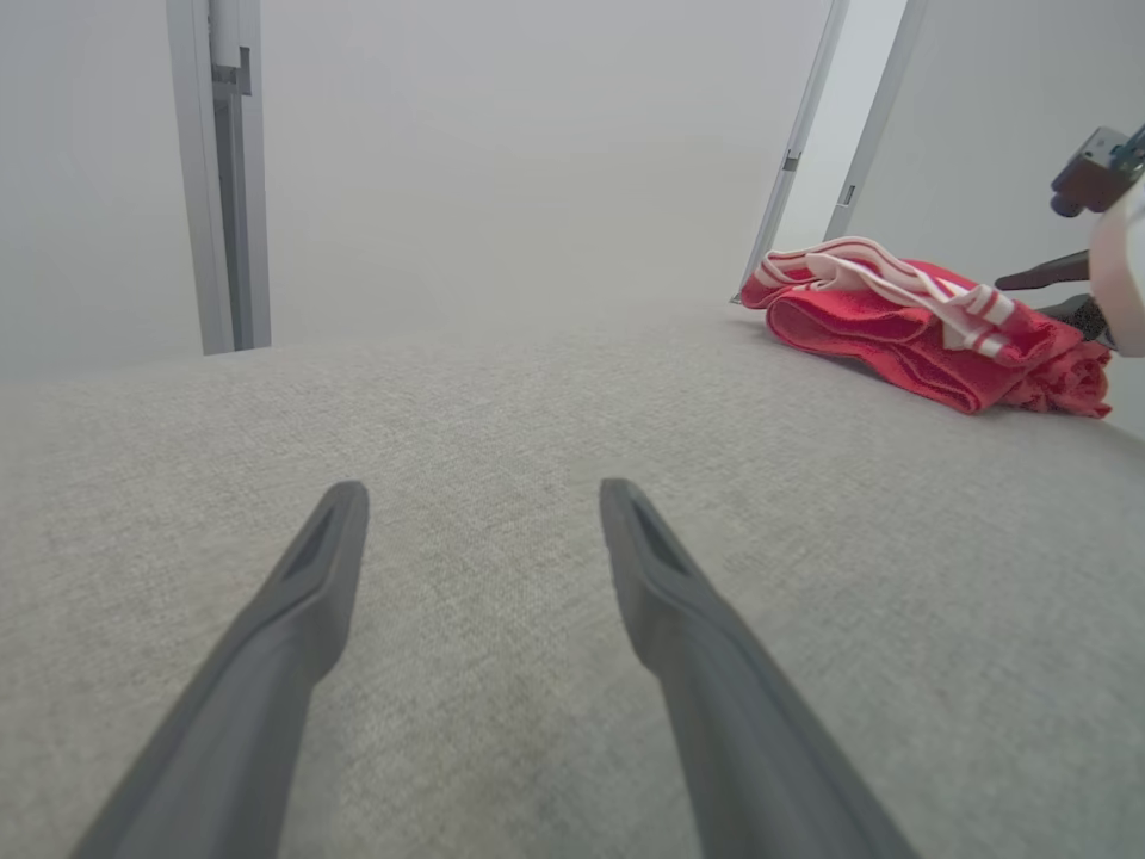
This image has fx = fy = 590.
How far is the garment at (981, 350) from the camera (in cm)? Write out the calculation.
Actual size ≈ 21.0 cm
Endpoints: (759, 265), (1102, 397)
Apparent size = sqrt((1102 - 759)^2 + (397 - 265)^2) = 368 px
Depth = focal length * actual size / apparent size = 590 * 21.0 / 368 = 33.7 cm
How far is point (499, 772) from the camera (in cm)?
10.3
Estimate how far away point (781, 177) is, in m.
1.019
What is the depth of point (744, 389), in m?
0.297
